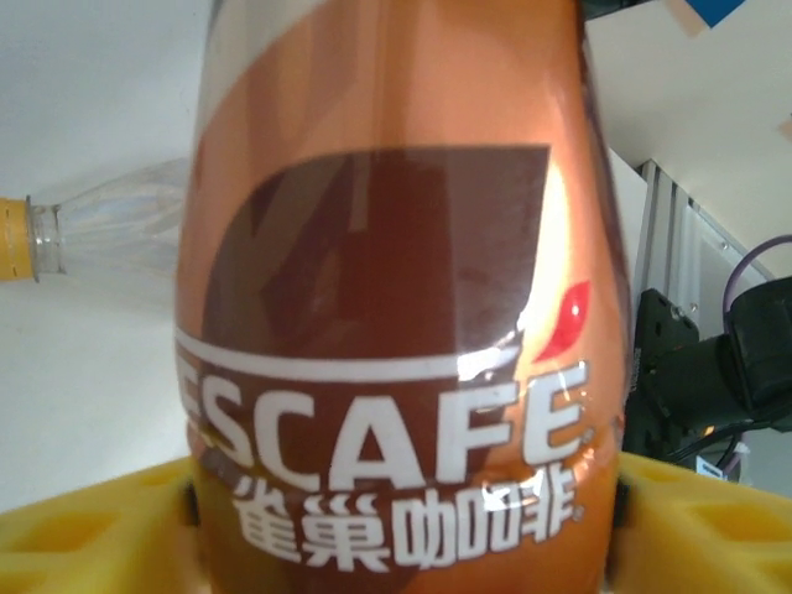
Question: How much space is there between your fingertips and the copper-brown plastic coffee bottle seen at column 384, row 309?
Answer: The copper-brown plastic coffee bottle seen at column 384, row 309 is 0.050 m away.

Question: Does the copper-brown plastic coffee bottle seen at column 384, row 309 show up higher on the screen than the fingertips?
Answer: Yes.

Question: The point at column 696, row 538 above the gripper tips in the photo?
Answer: No.

